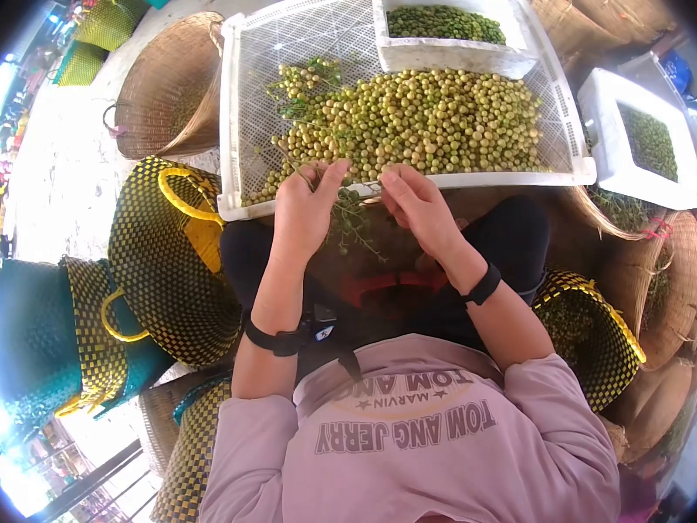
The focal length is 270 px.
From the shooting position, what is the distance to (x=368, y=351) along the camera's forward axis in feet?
1.157

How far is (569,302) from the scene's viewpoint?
2.663 feet

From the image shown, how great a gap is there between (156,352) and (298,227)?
95.5 centimetres

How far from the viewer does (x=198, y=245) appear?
43.21 inches

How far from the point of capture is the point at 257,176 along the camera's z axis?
0.546 m

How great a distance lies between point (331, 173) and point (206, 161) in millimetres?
1126

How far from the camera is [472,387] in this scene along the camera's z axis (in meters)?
0.224

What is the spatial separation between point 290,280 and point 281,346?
8.5cm

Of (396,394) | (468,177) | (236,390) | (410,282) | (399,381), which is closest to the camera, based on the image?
(396,394)

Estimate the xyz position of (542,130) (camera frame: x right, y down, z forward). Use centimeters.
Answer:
(42.7, -29.9, 42.5)

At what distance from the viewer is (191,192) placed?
3.317 ft

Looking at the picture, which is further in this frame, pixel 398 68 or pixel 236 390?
pixel 398 68

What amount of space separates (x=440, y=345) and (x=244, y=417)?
286mm

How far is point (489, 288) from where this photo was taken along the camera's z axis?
0.942ft

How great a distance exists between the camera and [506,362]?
0.303m

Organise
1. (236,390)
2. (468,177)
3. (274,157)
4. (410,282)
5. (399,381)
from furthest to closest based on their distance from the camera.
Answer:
(410,282), (274,157), (468,177), (236,390), (399,381)

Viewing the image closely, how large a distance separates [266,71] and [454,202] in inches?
30.26

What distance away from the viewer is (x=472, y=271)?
292 mm

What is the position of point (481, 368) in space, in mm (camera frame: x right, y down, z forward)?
(188, 150, 323)

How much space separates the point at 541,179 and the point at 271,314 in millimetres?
532

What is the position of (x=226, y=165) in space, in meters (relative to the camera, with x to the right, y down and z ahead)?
(-0.266, -0.210, 0.512)

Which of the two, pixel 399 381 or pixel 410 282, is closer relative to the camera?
pixel 399 381
